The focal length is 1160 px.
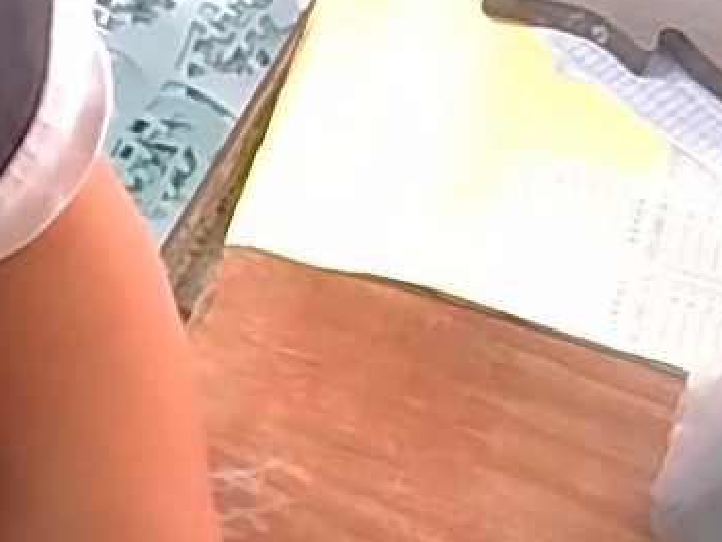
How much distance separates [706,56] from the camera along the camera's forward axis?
25.32 inches

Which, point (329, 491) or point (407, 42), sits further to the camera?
point (407, 42)

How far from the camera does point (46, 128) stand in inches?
10.50

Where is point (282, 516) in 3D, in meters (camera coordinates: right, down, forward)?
(-0.037, 0.114, 0.536)

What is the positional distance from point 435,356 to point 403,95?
0.513 feet

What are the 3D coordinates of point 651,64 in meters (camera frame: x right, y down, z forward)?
(0.157, -0.112, 0.651)

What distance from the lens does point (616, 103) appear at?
641 mm

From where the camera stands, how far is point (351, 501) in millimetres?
543

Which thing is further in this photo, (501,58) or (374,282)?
(501,58)

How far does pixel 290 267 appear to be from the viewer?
1.945 feet

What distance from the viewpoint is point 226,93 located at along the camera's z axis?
118.7cm

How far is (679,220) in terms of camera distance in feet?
2.01

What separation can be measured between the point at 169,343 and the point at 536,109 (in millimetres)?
366

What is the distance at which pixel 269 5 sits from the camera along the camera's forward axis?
4.066ft

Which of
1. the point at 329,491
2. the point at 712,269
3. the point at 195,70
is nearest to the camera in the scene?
the point at 329,491

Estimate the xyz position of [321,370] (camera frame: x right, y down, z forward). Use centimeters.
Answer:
(-2.0, 4.9, 57.2)

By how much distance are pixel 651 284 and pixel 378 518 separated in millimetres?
183

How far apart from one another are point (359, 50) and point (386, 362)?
0.617 ft

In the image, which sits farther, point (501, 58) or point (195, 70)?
point (195, 70)

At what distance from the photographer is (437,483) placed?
55.0 cm

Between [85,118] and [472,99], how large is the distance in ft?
1.31

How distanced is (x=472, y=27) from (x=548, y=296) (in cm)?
17.1

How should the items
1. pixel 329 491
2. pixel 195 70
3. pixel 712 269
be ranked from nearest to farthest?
pixel 329 491, pixel 712 269, pixel 195 70
